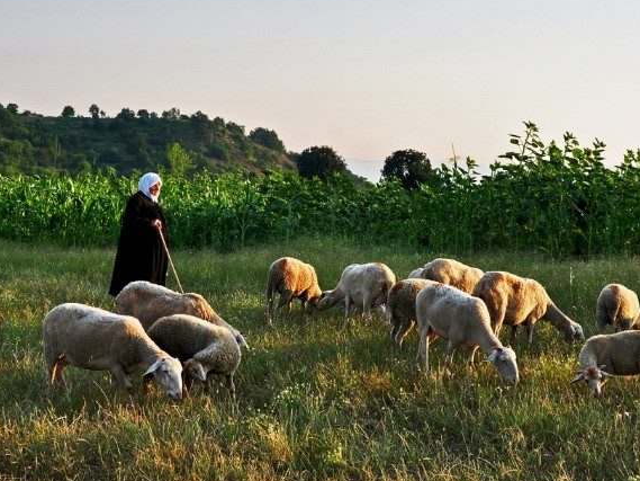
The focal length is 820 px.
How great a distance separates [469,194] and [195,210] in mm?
7953

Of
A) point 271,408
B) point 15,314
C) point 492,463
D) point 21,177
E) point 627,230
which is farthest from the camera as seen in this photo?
point 21,177

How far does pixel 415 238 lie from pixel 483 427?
14.0 meters

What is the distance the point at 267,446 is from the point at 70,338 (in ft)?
9.14

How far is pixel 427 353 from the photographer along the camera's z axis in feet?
31.6

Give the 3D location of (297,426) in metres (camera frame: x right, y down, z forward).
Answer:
(-0.19, 1.62, 7.13)

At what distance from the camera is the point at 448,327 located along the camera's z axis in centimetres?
889

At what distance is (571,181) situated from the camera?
19270 mm

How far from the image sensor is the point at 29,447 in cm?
661

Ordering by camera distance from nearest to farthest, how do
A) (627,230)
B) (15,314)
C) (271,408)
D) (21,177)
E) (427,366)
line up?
1. (271,408)
2. (427,366)
3. (15,314)
4. (627,230)
5. (21,177)

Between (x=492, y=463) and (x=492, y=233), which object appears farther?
(x=492, y=233)

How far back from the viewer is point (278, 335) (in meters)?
10.7

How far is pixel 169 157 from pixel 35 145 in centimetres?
2152

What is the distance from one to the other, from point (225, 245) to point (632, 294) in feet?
45.4

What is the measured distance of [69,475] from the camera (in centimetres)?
640

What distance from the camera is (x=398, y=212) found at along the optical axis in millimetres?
23204

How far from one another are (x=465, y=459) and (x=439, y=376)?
1.76 m

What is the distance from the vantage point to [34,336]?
11044 millimetres

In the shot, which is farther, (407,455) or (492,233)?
(492,233)

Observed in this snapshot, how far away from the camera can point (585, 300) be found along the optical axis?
42.6ft

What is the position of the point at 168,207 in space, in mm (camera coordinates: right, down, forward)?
(-4391, -945, 23769)

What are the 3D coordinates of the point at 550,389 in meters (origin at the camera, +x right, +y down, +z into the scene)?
(2.30, 1.48, 8.09)

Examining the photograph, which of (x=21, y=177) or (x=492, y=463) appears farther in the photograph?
(x=21, y=177)
